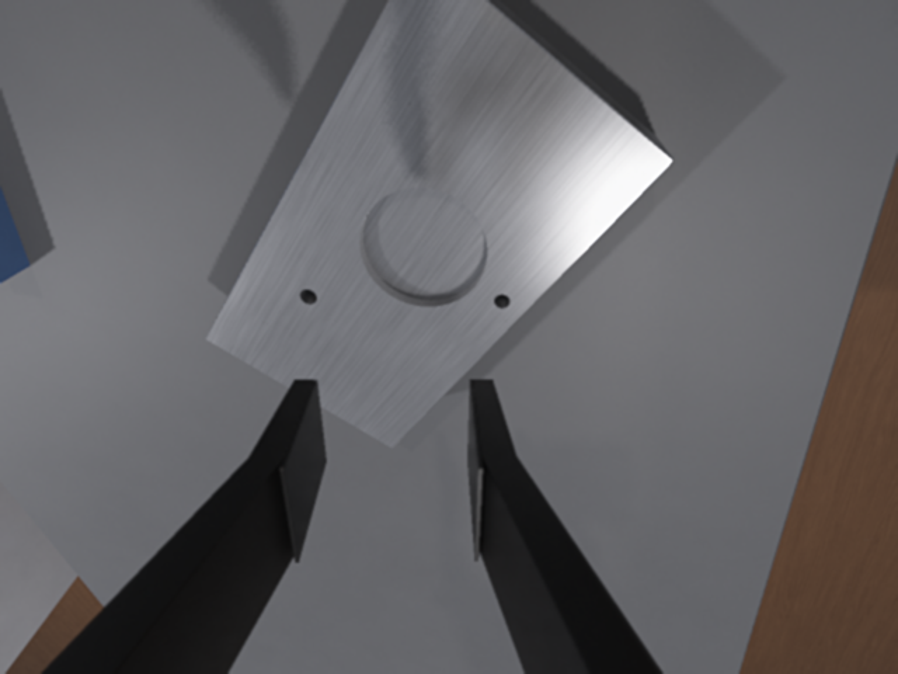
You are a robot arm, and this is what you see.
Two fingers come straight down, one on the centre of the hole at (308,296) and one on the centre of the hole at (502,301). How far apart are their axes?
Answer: About 7.9 cm.
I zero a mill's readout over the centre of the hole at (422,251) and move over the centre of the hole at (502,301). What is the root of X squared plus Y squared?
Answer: About 3.7 cm.
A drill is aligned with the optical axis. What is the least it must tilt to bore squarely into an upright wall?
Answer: About 55°.
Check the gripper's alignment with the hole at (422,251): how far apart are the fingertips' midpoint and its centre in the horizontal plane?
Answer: About 0.9 cm.
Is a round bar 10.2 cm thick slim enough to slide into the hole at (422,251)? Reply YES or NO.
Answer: NO.
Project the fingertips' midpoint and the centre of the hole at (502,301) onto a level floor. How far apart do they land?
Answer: About 2.9 cm.
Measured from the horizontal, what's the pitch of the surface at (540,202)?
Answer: About 0°.
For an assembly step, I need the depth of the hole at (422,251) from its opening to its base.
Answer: About 0.6 cm.
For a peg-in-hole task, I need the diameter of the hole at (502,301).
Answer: About 0.6 cm.
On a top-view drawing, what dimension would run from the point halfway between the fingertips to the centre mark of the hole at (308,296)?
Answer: About 6.2 cm.
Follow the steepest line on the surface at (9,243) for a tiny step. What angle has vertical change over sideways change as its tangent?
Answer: About 90°.
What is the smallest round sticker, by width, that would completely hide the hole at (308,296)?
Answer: About 0.7 cm.
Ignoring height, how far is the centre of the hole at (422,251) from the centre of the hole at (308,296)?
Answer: About 5.4 cm.
